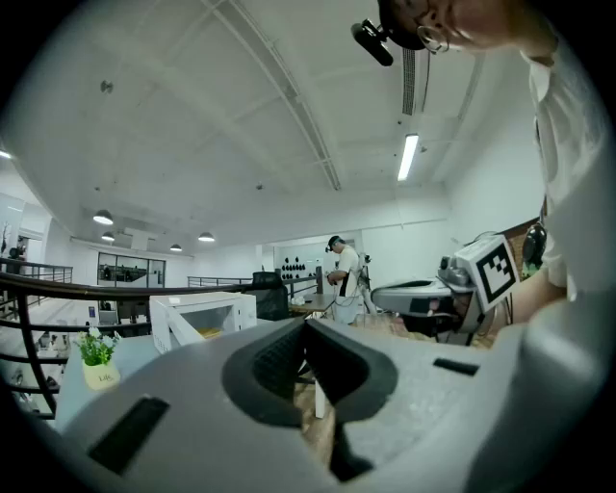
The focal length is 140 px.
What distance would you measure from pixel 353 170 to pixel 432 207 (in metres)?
2.346

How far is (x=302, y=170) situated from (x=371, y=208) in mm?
2034

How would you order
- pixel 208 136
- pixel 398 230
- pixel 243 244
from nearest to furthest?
pixel 208 136, pixel 398 230, pixel 243 244

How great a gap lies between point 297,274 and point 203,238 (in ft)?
11.520

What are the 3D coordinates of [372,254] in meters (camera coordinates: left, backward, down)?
(-1.718, -3.572, 0.228)

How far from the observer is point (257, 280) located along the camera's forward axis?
4.399 feet

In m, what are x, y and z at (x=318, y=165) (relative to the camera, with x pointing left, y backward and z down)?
(-0.268, -3.178, -1.922)

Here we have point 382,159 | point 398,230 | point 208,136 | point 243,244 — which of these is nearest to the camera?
point 208,136

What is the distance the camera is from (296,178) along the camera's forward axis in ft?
12.066

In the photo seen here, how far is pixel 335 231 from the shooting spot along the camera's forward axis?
3.885 metres

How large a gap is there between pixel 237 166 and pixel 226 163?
0.251m

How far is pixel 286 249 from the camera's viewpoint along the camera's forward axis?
5.675 metres

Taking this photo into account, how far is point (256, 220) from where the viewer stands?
15.436 feet

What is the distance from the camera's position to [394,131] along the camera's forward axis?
204.3 centimetres

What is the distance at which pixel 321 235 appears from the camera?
402.6 centimetres

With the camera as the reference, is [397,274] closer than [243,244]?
Yes

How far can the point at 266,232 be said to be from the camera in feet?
15.033

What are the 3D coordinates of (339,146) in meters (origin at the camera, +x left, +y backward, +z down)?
(-0.668, -2.614, -2.046)

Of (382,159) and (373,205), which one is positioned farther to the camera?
(373,205)

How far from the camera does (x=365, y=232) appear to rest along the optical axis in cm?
368.9

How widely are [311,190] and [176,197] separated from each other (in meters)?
4.264

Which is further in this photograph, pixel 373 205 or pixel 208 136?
pixel 373 205

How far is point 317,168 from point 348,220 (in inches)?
62.16
